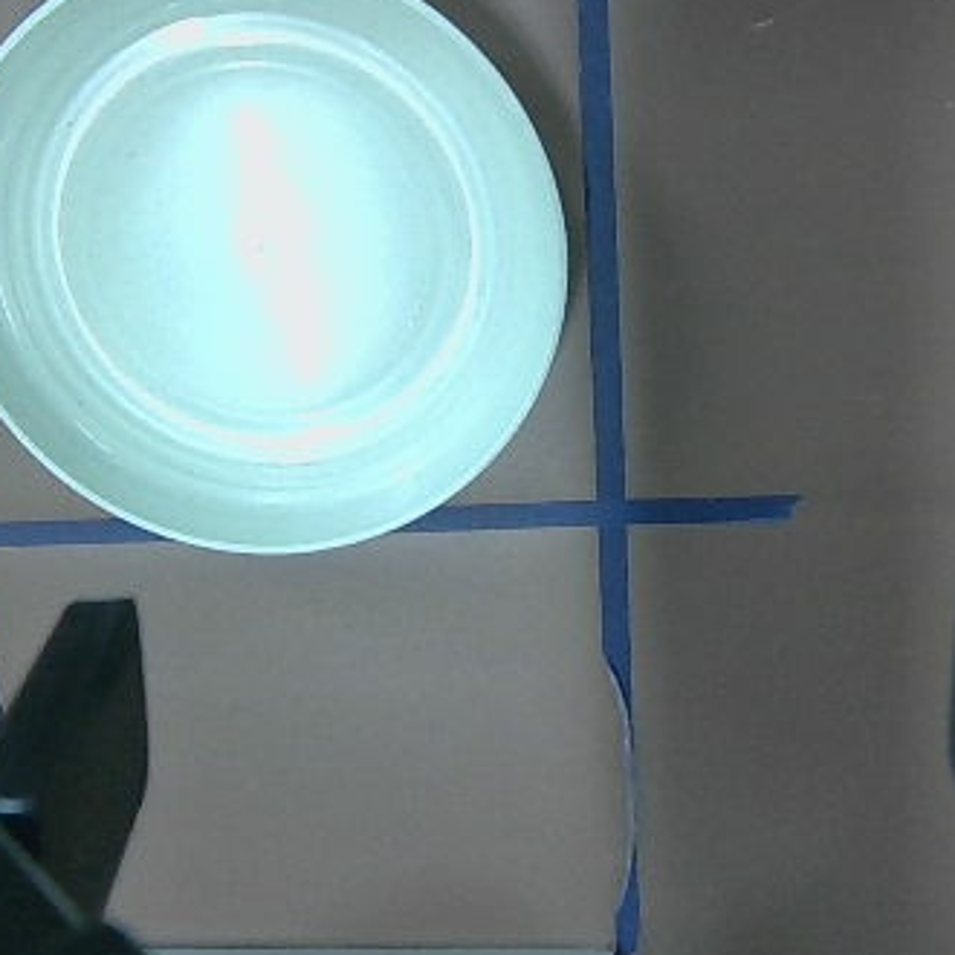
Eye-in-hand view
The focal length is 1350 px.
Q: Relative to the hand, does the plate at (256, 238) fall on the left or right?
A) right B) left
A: B
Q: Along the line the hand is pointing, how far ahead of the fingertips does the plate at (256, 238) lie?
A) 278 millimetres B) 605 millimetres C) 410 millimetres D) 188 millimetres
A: A
